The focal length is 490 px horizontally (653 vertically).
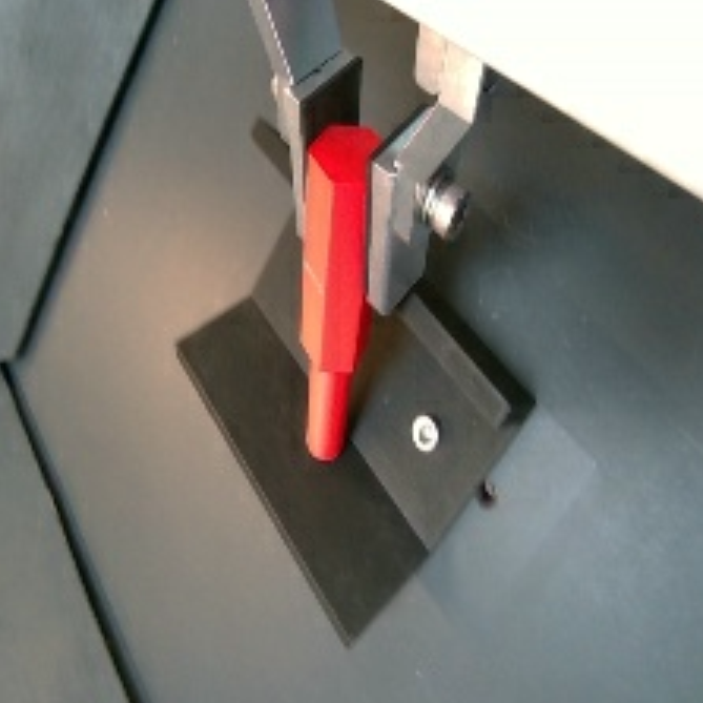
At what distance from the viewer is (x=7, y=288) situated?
1.043 ft

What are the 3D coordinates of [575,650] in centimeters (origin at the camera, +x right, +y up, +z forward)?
(7.6, -7.6, 16.9)

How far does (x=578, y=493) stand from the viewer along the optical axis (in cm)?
17.1

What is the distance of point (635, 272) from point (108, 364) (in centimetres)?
27.5

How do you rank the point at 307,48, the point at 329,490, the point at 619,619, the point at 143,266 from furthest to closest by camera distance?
the point at 143,266 → the point at 329,490 → the point at 619,619 → the point at 307,48

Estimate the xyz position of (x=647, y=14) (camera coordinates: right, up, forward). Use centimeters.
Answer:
(3.2, 2.7, 5.4)

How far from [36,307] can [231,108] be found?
19.2cm

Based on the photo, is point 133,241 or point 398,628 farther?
point 133,241

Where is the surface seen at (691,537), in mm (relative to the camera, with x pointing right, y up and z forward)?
(105, -43, 155)

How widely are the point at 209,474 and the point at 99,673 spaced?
11.2cm

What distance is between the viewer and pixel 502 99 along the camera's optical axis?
0.19 m

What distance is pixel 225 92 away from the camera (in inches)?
10.11

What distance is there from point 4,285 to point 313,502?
0.26m

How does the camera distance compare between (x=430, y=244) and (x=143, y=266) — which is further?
(x=143, y=266)

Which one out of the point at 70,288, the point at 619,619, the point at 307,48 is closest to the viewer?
the point at 307,48

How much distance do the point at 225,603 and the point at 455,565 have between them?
120 mm

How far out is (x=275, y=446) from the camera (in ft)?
0.65

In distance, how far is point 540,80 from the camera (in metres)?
0.07

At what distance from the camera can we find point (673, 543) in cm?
15.7

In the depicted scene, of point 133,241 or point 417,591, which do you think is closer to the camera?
point 417,591

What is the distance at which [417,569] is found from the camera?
0.20 meters

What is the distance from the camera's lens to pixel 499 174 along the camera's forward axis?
18.8cm

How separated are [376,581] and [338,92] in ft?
0.41
